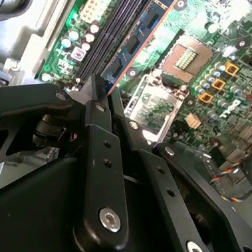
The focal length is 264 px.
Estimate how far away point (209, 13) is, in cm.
23.2
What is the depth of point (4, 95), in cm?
9.2
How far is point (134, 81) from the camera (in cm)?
26.6
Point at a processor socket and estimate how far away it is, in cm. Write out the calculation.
Position in the image: (185, 60)
Edges: (175, 76), (199, 41)
Size in the image = sqrt((199 - 175)**2 + (76 - 41)**2) = 42 px
True size ~ 3.9 cm
Depth = focal length * true size / size in the image = 264 * 3.9 / 42 = 24.5 cm
